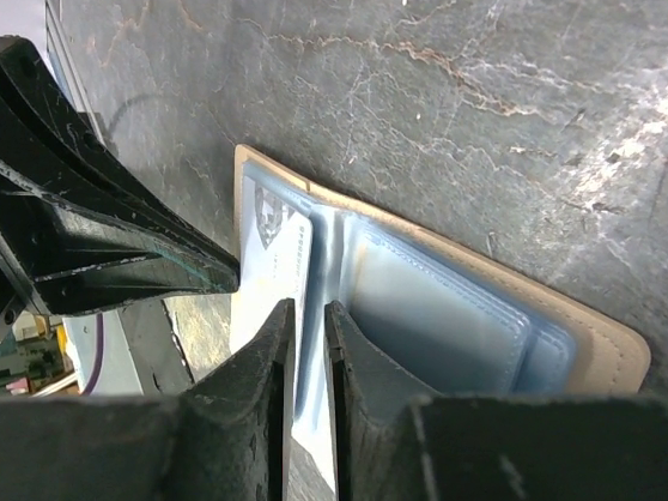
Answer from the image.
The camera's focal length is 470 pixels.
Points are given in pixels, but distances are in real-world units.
The Euclidean distance from the spot at [528, 140] to the spot at [335, 249] measures 68 millimetres.
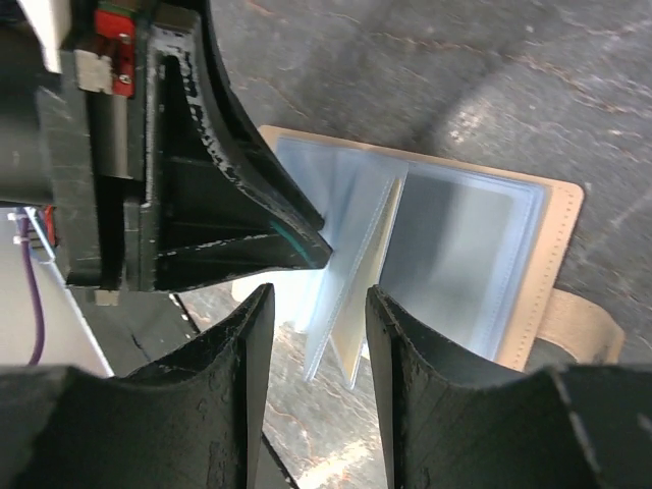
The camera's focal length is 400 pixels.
The Euclidean distance from the spot at [154, 166] to the spot at [578, 65] measures 150 millimetres.
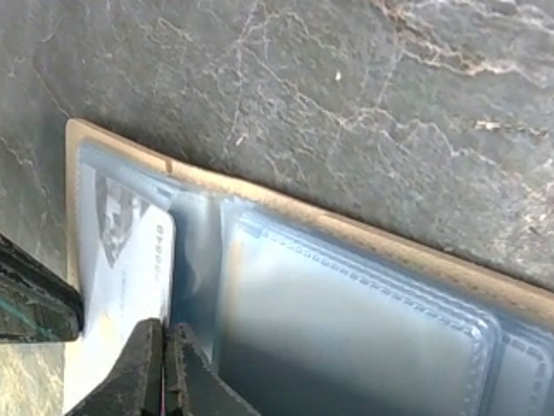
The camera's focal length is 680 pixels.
The Euclidean distance from the spot at [19, 382] to the spot at [61, 245] measures 77 millimetres.
